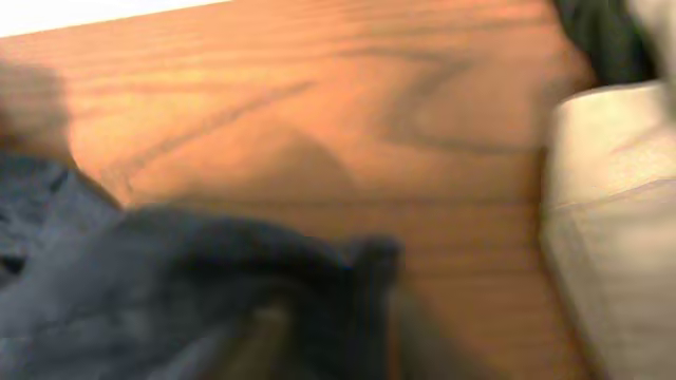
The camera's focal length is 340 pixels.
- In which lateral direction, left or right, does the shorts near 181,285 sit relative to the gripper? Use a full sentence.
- For alignment with the shorts near 181,285, the direction of travel is left.
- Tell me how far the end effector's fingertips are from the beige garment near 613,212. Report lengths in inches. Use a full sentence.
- The gap from the gripper tips to the beige garment near 613,212 is around 3.7 inches.
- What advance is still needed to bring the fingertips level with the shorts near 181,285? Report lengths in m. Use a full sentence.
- Projected onto the approach axis, the distance from the fingertips to the shorts near 181,285 comes to 0.034 meters.
